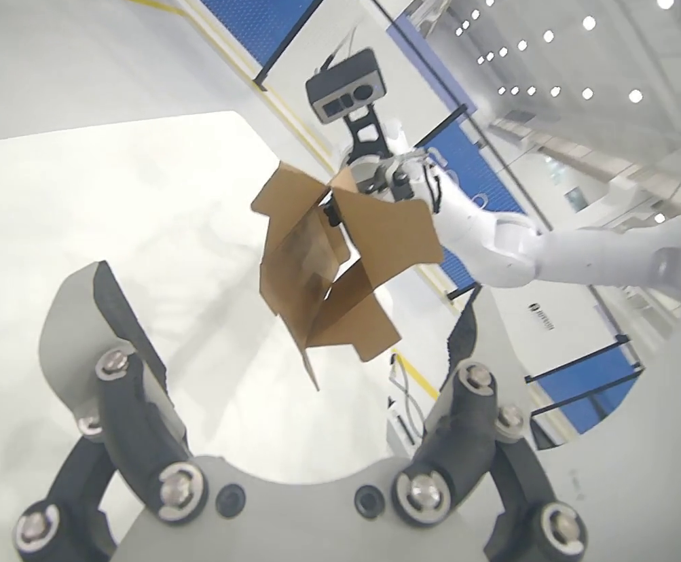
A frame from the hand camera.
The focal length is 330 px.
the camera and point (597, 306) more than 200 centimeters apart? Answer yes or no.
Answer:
yes
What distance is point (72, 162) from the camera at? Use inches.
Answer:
Depth: 12.1 inches.
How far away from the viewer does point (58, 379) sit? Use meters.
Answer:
I'd estimate 0.068 meters.
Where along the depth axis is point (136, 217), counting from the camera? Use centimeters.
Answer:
34.4 centimeters.
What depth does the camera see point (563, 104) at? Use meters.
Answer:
5.607 meters.
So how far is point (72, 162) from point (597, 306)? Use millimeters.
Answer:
About 4000 millimeters.
